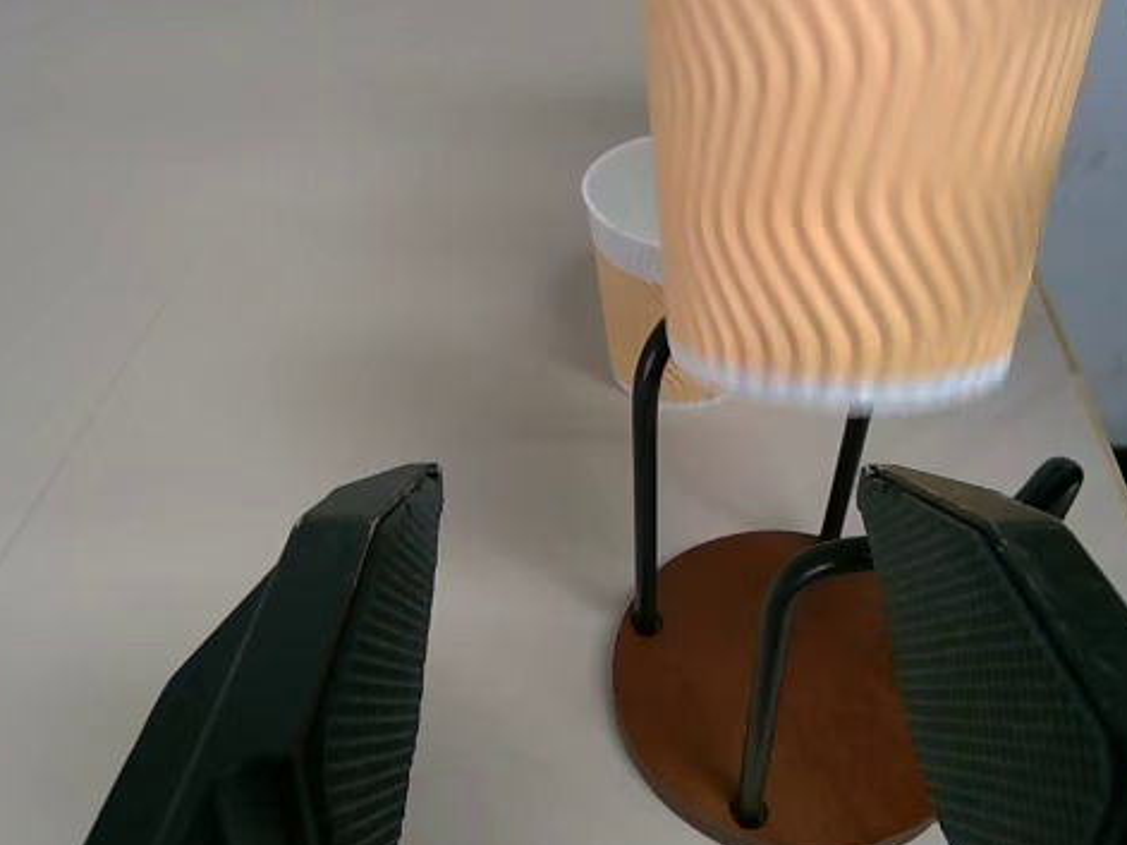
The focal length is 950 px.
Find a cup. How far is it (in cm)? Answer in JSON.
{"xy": [869, 13], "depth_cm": 12.9}
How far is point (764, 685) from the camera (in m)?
0.210
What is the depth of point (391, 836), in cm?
7.8
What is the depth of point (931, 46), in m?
0.130
